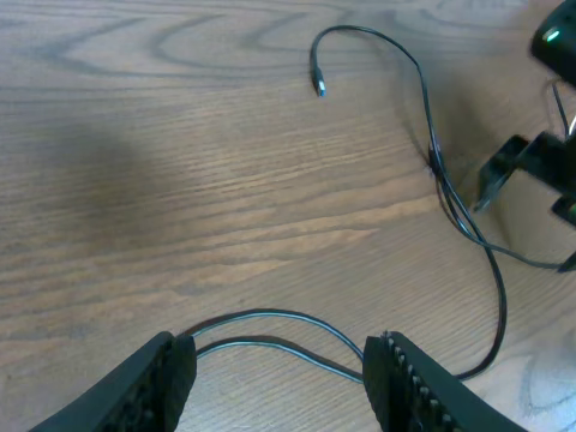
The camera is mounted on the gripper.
Could you tell me how far apart the spot at pixel (150, 353) and the spot at pixel (297, 298) really are?
Around 26.4 centimetres

closer one? the spot at pixel (150, 353) / the spot at pixel (317, 217)
The spot at pixel (150, 353)

i need the depth for the spot at pixel (297, 298)
Around 33.8 centimetres

Which is at a greater distance from the camera, the spot at pixel (376, 275) or the spot at pixel (395, 105)?
The spot at pixel (395, 105)

